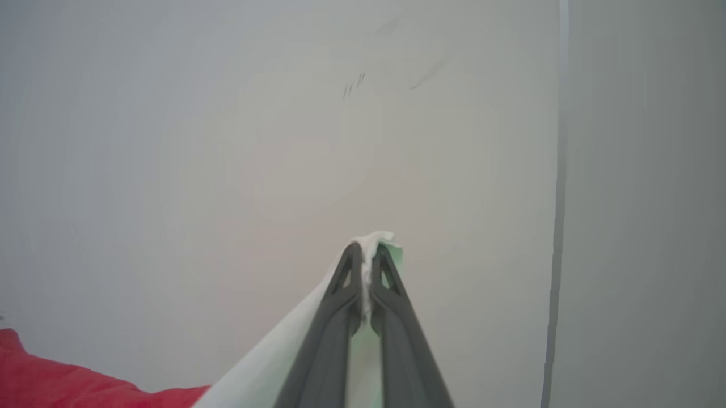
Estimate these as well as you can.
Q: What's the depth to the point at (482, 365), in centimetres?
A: 32 centimetres
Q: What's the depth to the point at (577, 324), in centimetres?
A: 34 centimetres
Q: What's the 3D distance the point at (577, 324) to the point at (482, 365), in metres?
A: 0.13 metres
